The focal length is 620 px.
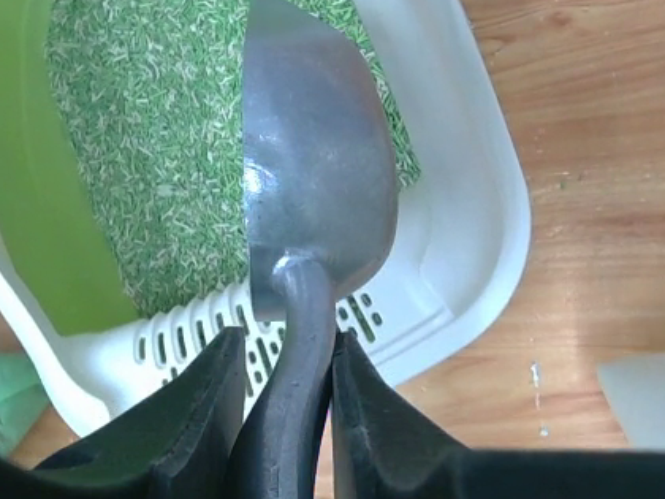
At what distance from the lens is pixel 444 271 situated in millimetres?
257

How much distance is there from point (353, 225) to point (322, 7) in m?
0.26

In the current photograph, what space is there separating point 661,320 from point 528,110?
13.2cm

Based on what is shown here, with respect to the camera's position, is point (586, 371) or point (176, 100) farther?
point (176, 100)

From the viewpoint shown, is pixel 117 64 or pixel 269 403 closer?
pixel 269 403

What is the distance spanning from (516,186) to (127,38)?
0.28m

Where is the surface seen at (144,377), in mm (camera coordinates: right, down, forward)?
(-96, 66, 311)

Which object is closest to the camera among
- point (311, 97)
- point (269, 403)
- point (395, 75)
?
point (269, 403)

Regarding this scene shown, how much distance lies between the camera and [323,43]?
0.16 metres

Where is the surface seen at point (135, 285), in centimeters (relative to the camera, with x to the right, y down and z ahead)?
(-13.1, 2.4, 40.6)

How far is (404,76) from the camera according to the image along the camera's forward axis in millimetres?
246

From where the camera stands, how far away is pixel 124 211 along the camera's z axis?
1.334 feet

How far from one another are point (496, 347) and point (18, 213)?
29.2 centimetres

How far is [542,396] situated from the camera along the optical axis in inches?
13.39

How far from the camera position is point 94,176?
0.41m

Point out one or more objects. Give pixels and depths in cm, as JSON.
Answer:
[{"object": "scoop", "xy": [312, 160], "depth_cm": 14.5}]

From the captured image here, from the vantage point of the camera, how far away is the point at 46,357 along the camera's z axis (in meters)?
0.31

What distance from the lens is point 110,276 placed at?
15.99 inches
